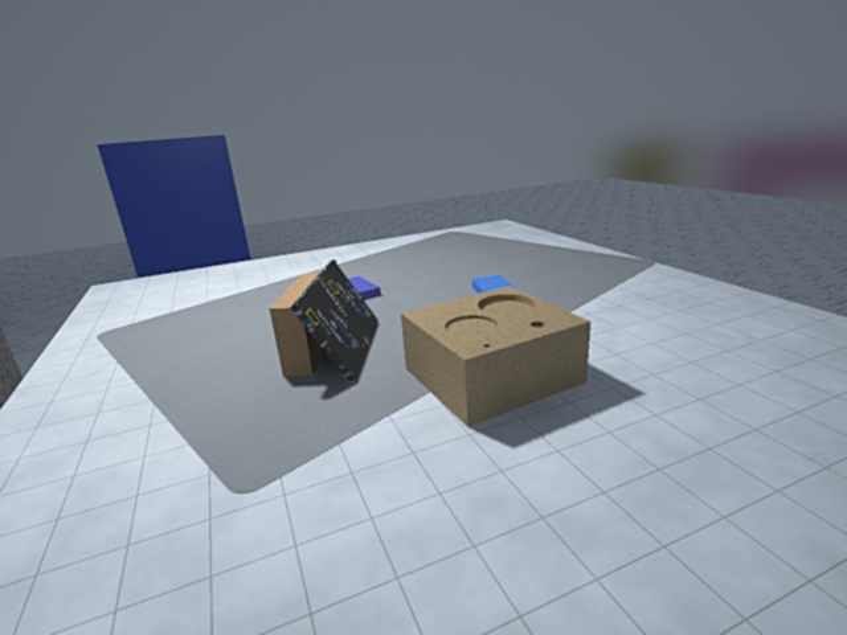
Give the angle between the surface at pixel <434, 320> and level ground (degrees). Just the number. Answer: 0
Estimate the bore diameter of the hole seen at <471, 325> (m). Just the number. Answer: 0.046
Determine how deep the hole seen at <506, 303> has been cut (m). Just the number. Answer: 0.007
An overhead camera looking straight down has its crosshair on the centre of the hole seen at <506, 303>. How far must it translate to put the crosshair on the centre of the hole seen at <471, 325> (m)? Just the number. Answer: 0.058
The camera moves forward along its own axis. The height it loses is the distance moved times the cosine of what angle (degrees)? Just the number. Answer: 68
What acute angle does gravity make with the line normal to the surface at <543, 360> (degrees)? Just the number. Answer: 90
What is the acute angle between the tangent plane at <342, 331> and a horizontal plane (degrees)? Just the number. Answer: 60
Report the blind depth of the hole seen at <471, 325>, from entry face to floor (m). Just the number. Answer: 0.004
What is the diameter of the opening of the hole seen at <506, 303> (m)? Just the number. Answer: 0.054
